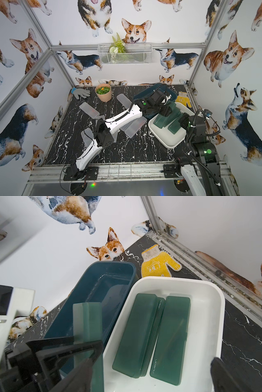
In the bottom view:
How far is the dark green pencil case @ (88, 327) beyond where the jaws currently end, along the gripper axis, in cm? Roughly is fine. -> About 9 cm, forward only.
How big is the sideways gap from the hand to the dark green pencil case @ (88, 327), and which way, in cm? Roughly is fine. -> About 9 cm left.
